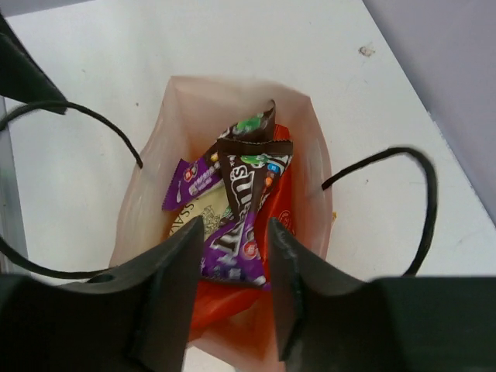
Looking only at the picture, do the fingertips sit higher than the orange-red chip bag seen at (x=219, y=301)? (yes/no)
Yes.
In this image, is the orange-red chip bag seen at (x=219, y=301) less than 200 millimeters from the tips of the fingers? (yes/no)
Yes.
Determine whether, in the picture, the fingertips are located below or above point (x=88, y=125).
Below.
